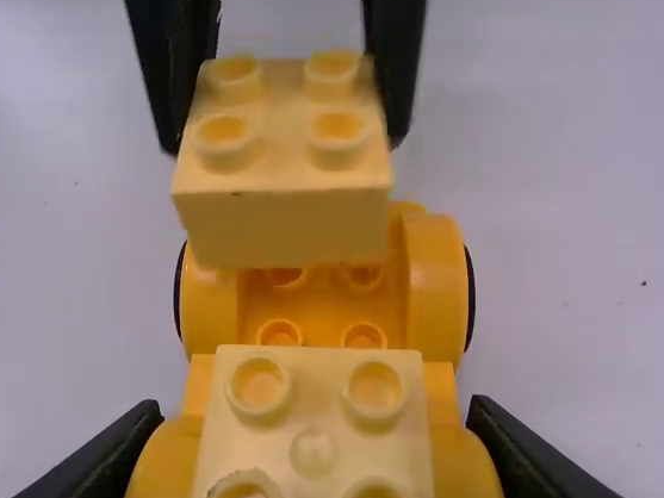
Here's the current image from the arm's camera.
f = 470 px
What left-right and up-down translation of the end effector aligns it with the paler yellow block near 283,178, leaving depth alone?

Left: 0.00 m, then up: 0.05 m.

Do you know how far the fingertips are from the pale yellow block near 315,446?

~0.03 m.

What's the z-distance of the paler yellow block near 283,178 from the camera?

~0.07 m.

